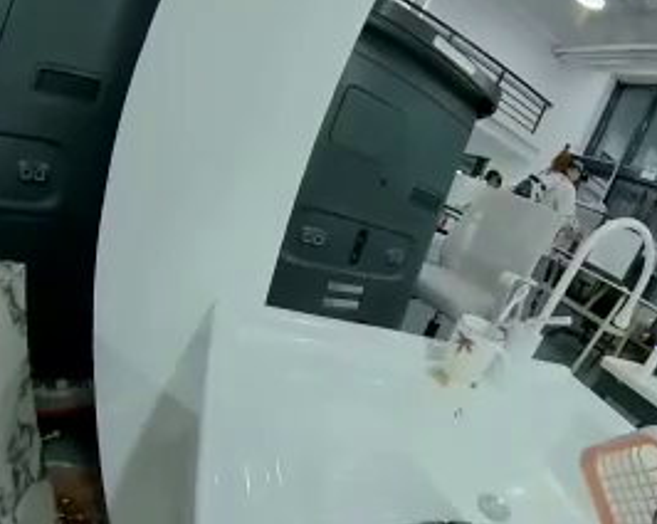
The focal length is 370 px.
Let me know whether the pink holder at x=633, y=483 is farther from the camera than 30cm.
a. Yes
b. No
b
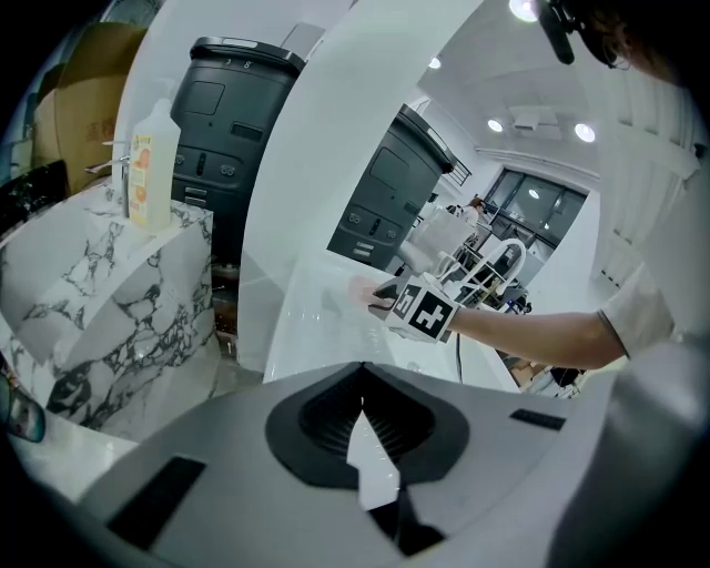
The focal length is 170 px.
Let me know whether pixel x=404, y=312 is farther from the camera than 12cm.
a. Yes
b. No
a
